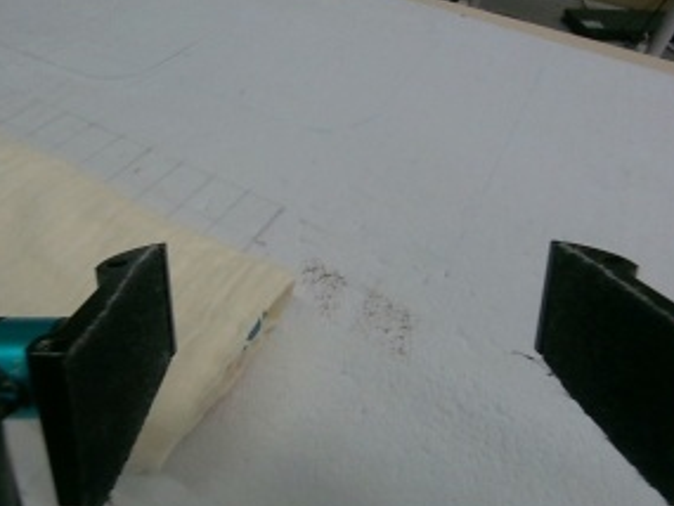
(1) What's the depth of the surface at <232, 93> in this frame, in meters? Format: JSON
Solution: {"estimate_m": 0.292}
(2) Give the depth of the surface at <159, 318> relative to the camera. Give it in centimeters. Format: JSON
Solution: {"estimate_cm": 9.5}
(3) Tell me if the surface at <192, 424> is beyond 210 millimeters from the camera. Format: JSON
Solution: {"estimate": false}
